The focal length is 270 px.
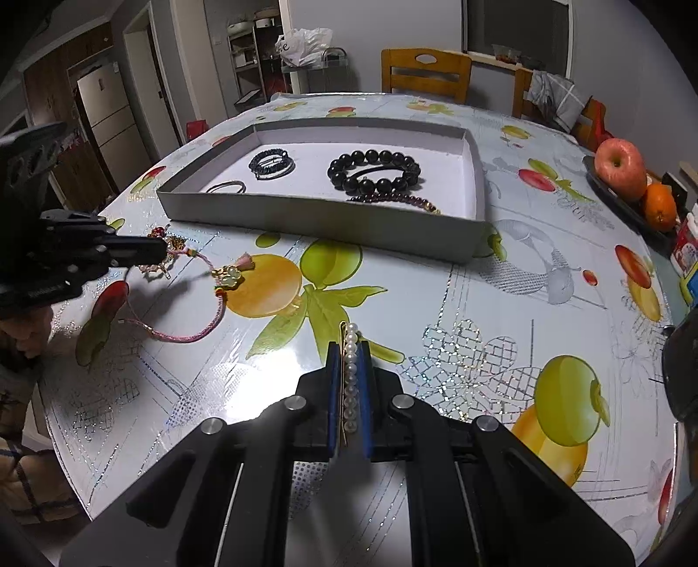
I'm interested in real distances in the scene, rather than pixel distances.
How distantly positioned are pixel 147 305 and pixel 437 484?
214 millimetres

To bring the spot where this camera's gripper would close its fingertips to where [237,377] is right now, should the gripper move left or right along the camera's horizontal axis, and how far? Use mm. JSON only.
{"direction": "left", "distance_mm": 59}

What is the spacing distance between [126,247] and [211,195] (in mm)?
81

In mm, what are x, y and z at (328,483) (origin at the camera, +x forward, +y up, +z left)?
(93, -85, 7)

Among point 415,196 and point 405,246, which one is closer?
point 405,246

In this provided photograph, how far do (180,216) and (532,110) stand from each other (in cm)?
123.5

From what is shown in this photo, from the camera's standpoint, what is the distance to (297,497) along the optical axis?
89mm

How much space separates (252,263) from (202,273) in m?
0.044

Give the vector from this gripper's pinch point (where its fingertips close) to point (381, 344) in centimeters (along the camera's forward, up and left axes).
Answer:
(0.7, 0.6, -1.7)

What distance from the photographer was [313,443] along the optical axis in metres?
0.067

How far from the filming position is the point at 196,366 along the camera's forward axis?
13.4 cm

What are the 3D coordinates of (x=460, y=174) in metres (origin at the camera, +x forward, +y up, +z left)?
(0.242, 0.116, -0.119)

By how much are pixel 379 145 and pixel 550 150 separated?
31.8 cm

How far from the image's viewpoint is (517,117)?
0.786 meters

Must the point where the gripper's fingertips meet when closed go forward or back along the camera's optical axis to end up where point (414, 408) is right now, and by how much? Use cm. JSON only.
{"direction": "back", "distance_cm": 5.3}

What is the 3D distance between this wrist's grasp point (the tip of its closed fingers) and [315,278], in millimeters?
61

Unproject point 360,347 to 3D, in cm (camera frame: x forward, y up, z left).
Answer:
(11.7, -2.7, -0.6)

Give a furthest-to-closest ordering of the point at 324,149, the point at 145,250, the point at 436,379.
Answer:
the point at 324,149, the point at 145,250, the point at 436,379

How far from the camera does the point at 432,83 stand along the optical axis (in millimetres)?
875

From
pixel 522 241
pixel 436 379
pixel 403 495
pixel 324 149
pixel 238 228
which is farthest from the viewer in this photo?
pixel 324 149

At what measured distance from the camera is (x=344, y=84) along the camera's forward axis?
45.85 inches

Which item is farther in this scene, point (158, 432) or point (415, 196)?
point (415, 196)

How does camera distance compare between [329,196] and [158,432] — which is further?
[329,196]

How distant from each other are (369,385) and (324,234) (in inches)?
4.91

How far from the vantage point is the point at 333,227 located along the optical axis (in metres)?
0.178

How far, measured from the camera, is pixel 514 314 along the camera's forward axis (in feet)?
0.456

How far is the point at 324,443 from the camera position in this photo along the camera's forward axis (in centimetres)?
6.7
